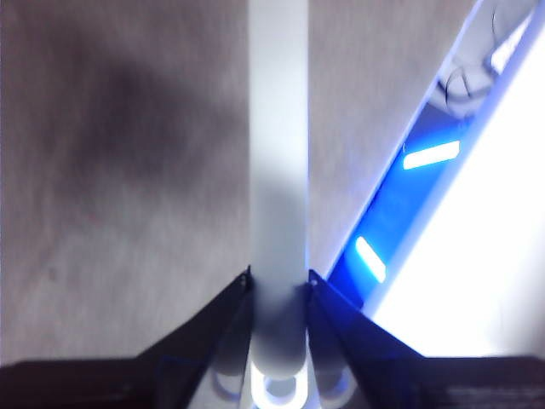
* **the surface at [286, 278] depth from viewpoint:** 11cm.
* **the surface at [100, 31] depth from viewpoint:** 23cm.
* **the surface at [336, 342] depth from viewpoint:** 9cm.
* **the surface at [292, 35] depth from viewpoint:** 11cm.
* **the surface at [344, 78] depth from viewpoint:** 24cm.
